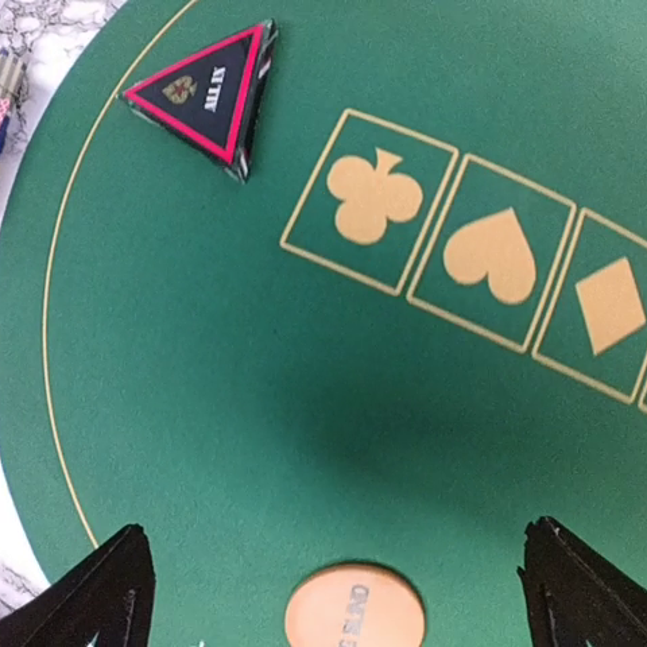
- Tearing strips off a print of this image starting at its bottom, which of the green felt or the orange round button @ (353, 605) is torn away first?
= the orange round button
- If you read the image row by row starting at the bottom edge, which of the orange round button @ (353, 605) or the green felt comes up first?
= the orange round button
